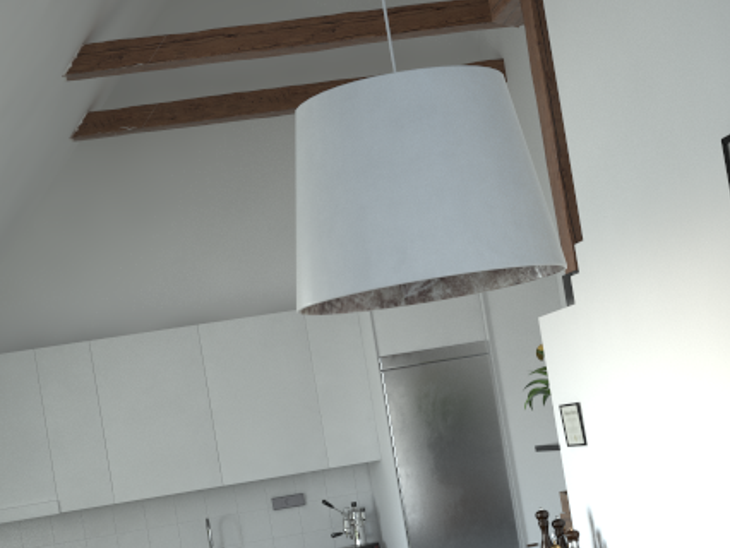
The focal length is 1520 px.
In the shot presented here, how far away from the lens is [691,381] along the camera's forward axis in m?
5.08

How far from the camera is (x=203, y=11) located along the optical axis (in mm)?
9109

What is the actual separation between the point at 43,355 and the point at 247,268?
1.37 metres

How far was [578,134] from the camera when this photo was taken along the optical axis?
5870mm

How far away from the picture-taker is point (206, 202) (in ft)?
29.4

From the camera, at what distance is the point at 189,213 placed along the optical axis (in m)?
8.94

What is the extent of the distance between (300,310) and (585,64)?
2208mm

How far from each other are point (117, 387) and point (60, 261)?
95 centimetres

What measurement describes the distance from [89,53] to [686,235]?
3320 millimetres

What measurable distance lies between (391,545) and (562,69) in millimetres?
3541

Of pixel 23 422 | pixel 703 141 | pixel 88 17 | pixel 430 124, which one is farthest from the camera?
pixel 23 422

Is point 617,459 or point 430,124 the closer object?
point 430,124

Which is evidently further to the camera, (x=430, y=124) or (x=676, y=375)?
(x=676, y=375)

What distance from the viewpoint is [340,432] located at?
845cm

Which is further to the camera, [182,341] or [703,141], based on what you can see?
[182,341]

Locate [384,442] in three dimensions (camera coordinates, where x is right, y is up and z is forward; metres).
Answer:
(0.11, -0.93, 8.31)

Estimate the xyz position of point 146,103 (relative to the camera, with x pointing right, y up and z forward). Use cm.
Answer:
(-128, 99, 898)

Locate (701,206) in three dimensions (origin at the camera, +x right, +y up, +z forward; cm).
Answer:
(105, 21, 482)

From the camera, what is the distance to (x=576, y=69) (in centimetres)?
579

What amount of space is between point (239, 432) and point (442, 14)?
253cm

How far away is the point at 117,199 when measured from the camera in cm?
888

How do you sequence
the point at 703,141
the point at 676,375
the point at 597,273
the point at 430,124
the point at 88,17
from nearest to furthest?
the point at 430,124 → the point at 703,141 → the point at 676,375 → the point at 597,273 → the point at 88,17

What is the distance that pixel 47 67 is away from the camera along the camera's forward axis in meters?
6.70
